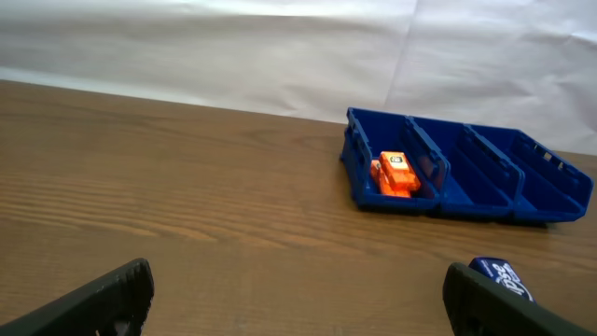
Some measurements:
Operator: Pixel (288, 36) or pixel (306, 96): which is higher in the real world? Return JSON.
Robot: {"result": "pixel (288, 36)"}
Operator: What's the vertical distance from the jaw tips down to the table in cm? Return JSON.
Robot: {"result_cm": 16.4}
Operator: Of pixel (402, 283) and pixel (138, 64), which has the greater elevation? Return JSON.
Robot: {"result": "pixel (138, 64)"}
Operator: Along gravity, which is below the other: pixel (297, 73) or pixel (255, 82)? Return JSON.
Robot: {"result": "pixel (255, 82)"}
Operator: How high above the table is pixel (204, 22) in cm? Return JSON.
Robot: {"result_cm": 15.5}
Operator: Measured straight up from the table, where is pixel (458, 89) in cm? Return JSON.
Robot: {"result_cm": 10.2}
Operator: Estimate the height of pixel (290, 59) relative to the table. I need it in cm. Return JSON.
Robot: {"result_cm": 11.3}
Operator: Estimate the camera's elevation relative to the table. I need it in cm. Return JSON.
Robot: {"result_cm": 24.6}
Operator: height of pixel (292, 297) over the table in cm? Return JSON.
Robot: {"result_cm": 0.0}
